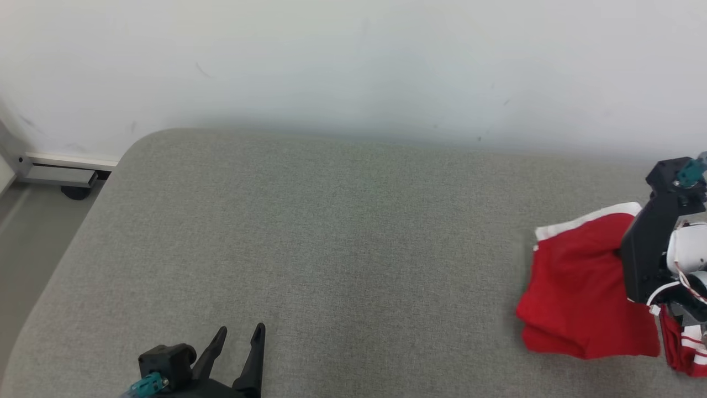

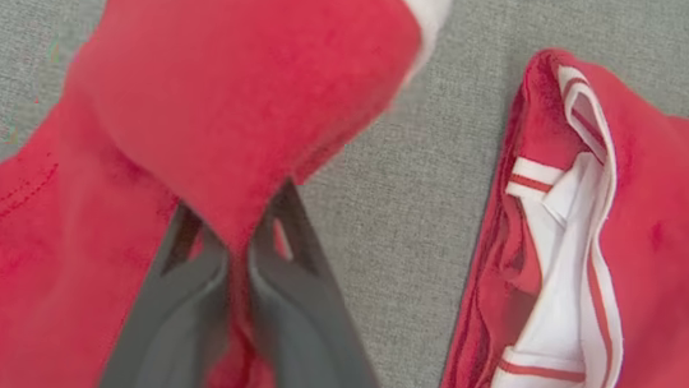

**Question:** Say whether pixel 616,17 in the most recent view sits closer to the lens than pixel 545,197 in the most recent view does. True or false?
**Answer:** False

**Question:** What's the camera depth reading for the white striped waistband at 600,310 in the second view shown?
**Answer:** 25.0 cm

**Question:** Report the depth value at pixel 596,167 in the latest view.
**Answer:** 26.2 cm

